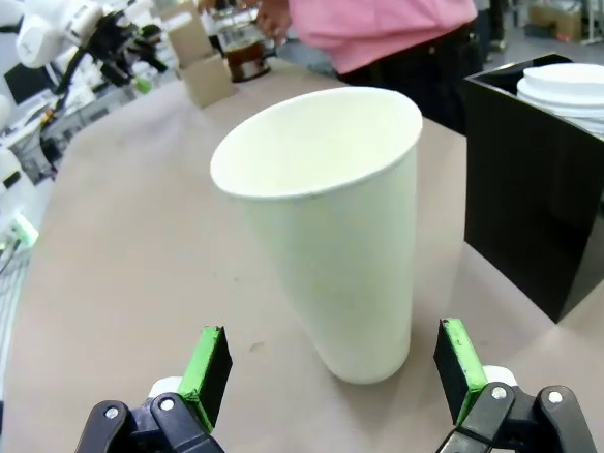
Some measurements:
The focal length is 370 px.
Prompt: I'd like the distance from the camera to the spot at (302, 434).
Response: roughly 20.9cm

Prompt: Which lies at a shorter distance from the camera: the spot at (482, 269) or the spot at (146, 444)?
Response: the spot at (146, 444)

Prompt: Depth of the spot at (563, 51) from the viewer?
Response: roughly 292.0cm

